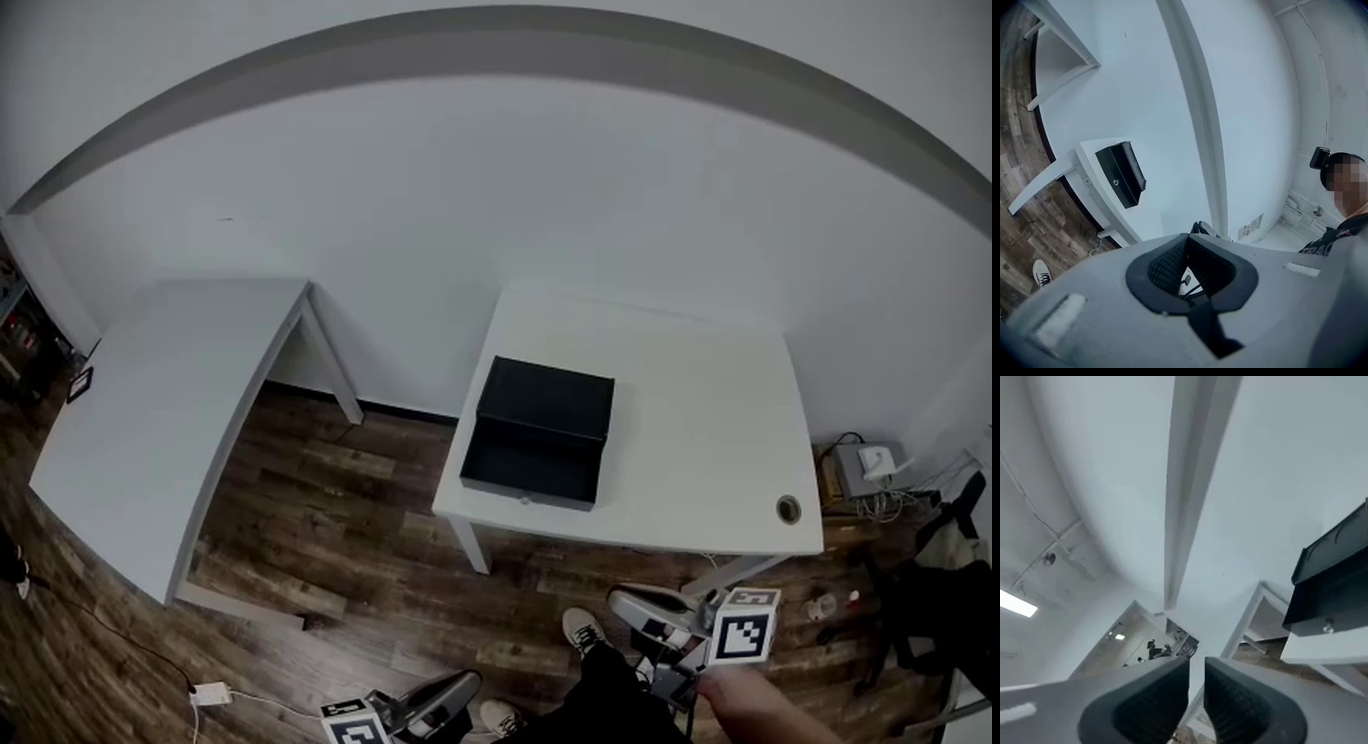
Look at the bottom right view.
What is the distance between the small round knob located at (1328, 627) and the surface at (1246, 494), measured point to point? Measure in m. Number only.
0.678
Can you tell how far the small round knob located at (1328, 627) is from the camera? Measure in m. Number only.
0.247
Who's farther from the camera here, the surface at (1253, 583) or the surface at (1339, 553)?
surface at (1253, 583)
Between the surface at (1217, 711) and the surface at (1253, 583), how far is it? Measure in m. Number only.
1.216
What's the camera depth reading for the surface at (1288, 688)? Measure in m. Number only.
0.056
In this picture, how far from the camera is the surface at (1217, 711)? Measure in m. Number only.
0.082
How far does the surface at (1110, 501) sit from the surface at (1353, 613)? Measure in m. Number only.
1.581
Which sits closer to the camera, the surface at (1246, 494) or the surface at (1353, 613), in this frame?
surface at (1353, 613)
